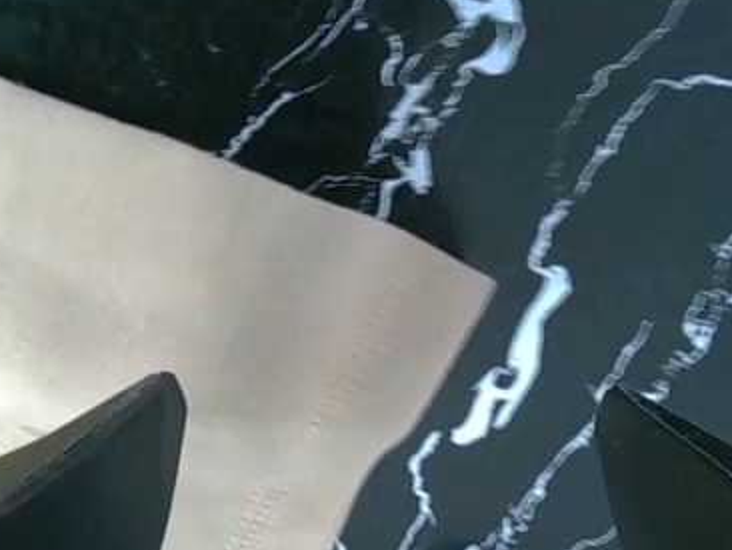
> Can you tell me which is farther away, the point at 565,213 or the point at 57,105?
point at 565,213
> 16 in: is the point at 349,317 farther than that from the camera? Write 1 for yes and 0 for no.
0
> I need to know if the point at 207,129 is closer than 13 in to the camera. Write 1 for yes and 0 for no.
1
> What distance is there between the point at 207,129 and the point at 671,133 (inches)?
4.1
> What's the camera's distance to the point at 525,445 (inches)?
8.1
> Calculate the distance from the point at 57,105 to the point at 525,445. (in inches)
5.5
